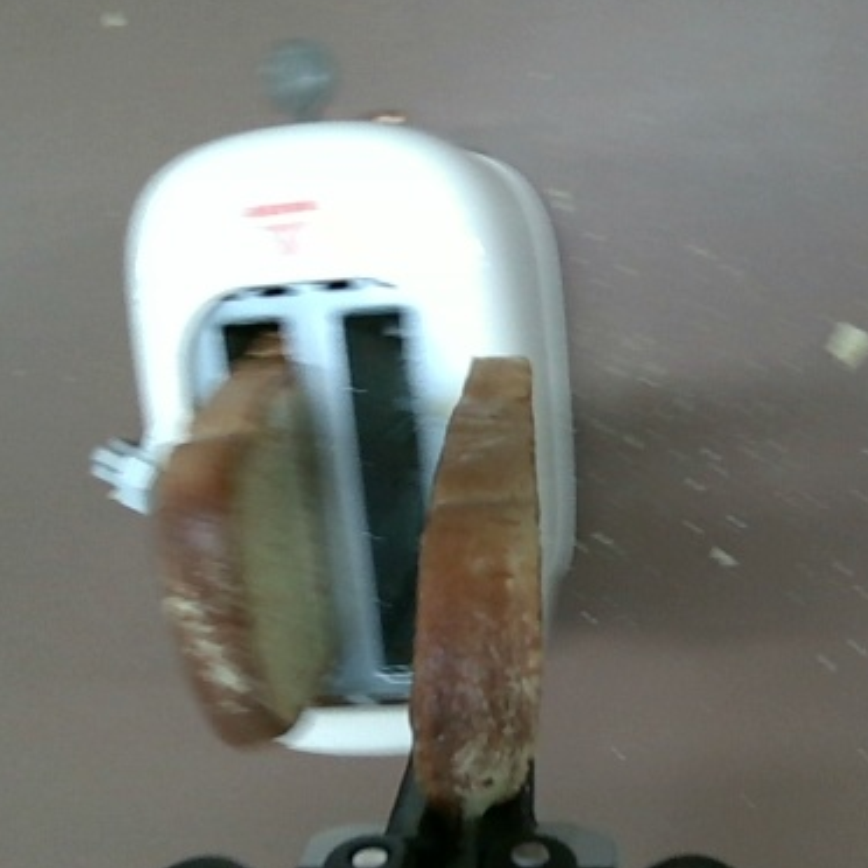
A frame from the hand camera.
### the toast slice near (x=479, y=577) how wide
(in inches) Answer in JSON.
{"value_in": 0.8}

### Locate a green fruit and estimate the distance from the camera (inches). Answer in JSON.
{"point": null, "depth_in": null}

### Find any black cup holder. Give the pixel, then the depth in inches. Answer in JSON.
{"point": null, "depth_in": null}

